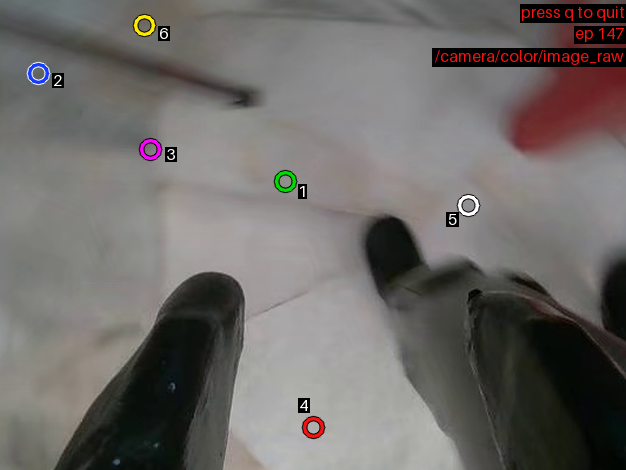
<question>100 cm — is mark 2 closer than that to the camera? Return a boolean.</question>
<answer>true</answer>
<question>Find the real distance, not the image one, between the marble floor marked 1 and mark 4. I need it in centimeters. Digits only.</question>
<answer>33.4</answer>
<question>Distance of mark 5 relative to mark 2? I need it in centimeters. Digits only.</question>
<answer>72.8</answer>
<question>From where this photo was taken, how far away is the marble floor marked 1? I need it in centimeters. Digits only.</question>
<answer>64.5</answer>
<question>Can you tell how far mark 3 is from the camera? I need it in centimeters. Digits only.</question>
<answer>67.9</answer>
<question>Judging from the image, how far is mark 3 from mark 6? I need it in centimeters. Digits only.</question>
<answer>23.5</answer>
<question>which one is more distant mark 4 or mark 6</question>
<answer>mark 6</answer>
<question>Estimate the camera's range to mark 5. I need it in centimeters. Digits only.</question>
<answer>62.8</answer>
